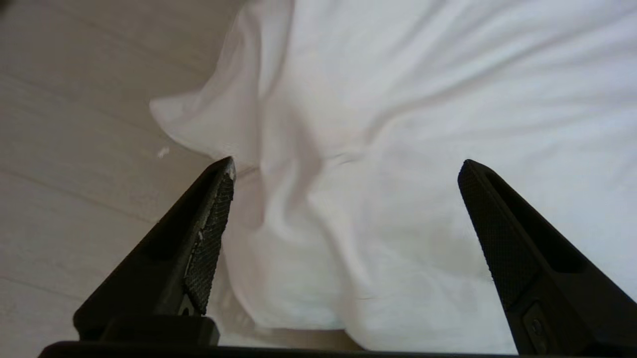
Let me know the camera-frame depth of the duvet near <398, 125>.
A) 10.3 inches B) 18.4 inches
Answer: A
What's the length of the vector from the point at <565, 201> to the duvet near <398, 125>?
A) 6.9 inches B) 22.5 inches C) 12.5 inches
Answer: A
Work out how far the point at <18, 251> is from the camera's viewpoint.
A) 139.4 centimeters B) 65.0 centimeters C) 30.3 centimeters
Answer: B
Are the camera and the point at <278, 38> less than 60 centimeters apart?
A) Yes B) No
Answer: A
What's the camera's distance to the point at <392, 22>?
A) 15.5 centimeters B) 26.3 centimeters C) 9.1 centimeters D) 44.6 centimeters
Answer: B
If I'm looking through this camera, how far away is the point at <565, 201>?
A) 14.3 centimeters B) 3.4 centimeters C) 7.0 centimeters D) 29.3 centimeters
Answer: D
